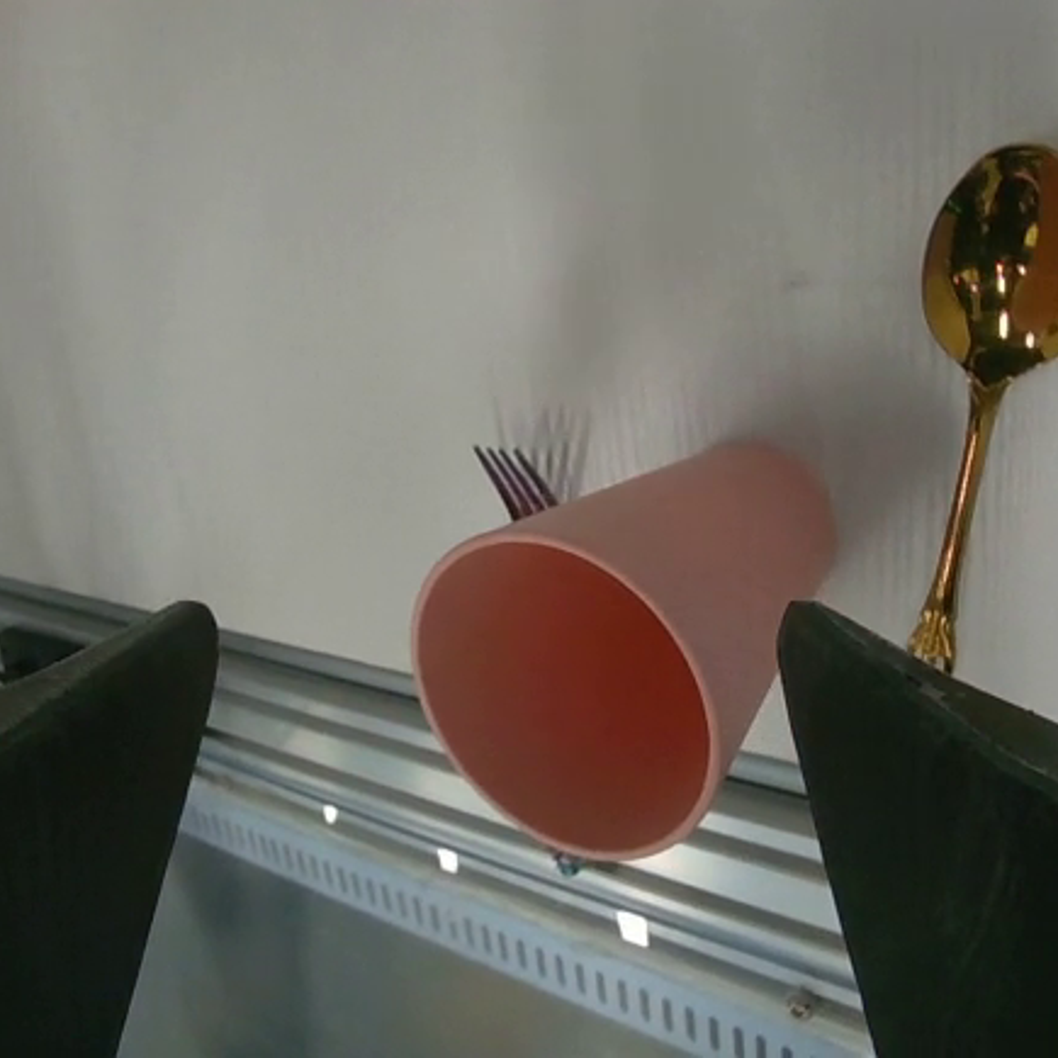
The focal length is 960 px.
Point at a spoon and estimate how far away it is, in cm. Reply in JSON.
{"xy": [1013, 256], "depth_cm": 22.6}
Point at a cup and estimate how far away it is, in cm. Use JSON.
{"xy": [597, 638], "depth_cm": 28.2}
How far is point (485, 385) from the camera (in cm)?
37.2
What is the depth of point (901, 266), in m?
0.273
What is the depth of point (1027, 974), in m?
0.080
